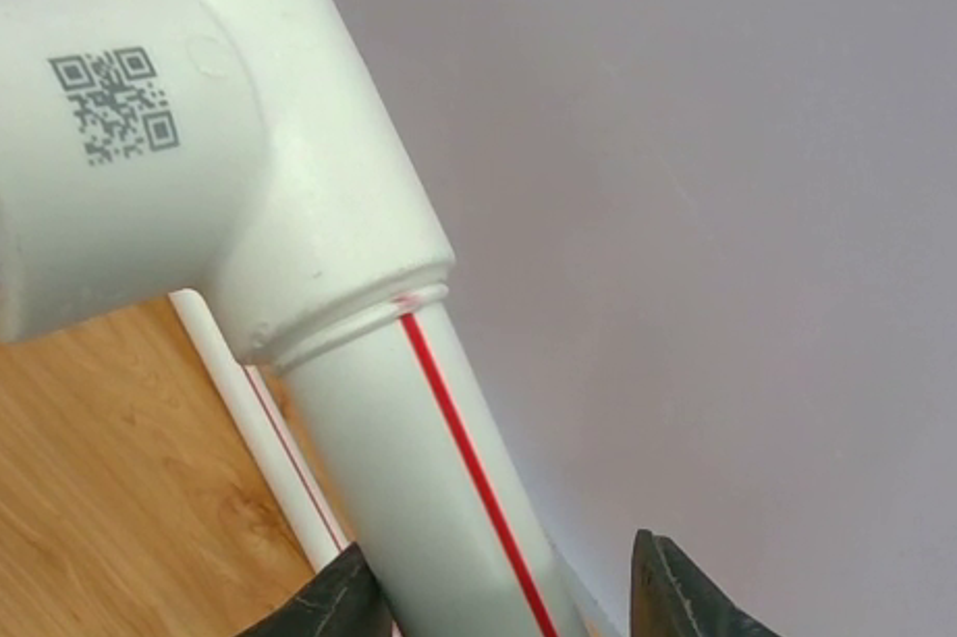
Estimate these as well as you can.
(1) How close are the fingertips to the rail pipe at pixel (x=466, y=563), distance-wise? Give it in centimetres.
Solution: roughly 3.2 centimeters
